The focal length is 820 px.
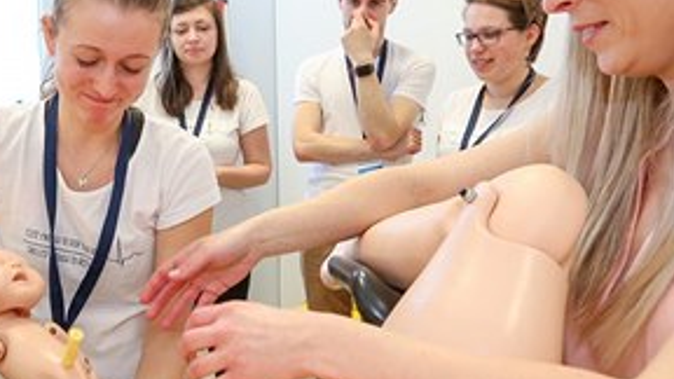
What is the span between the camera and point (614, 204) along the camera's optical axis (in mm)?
946

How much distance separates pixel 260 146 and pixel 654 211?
7.15 ft

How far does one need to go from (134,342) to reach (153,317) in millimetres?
202

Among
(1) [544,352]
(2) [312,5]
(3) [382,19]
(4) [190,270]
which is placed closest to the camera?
(1) [544,352]

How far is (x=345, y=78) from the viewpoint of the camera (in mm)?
3010

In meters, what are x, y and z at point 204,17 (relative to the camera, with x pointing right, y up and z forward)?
(-0.47, 0.61, 2.86)

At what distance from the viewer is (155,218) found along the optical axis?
4.30 feet

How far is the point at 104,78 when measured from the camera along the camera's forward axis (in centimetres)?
119

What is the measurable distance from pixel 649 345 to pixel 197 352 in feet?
1.39

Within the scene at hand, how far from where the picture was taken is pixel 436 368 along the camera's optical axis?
682 mm

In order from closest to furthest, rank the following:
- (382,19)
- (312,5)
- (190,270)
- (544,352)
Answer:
(544,352), (190,270), (382,19), (312,5)

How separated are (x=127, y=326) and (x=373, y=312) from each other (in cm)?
55

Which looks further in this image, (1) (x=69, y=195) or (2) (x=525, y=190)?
(1) (x=69, y=195)

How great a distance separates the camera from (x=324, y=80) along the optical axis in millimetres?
3035

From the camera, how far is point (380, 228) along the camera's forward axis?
1.03m

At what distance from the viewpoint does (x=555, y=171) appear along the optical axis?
0.88 m

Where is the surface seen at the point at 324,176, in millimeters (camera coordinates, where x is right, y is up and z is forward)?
(-56, 47, 3039)

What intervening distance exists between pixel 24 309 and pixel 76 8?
1.56 feet

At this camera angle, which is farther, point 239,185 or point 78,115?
point 239,185

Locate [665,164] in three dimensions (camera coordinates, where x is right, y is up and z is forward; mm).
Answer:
(332, 26, 933)

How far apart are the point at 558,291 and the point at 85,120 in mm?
780

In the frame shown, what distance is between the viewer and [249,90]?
119 inches
